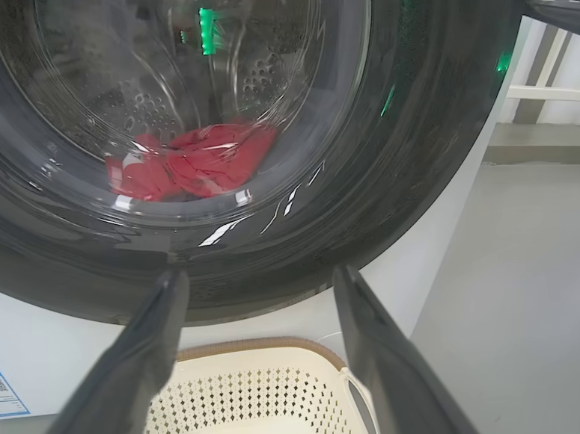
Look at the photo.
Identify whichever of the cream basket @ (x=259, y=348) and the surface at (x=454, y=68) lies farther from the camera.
the cream basket @ (x=259, y=348)
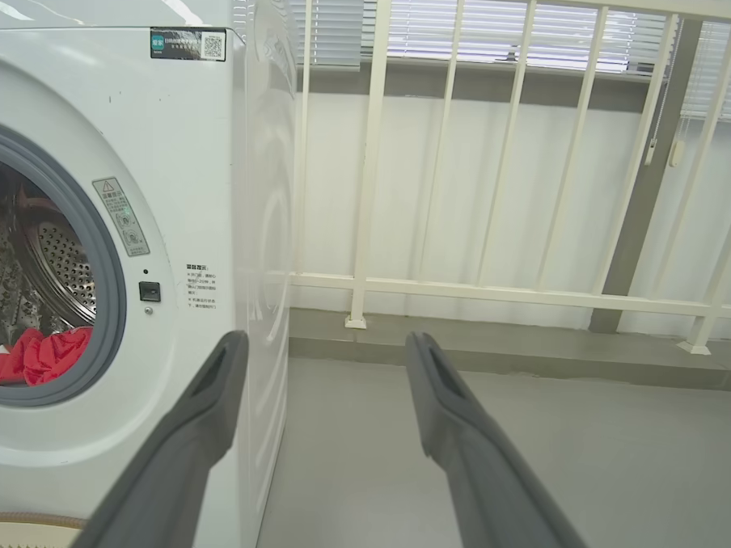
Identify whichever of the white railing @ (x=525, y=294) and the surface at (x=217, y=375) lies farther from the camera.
the white railing @ (x=525, y=294)
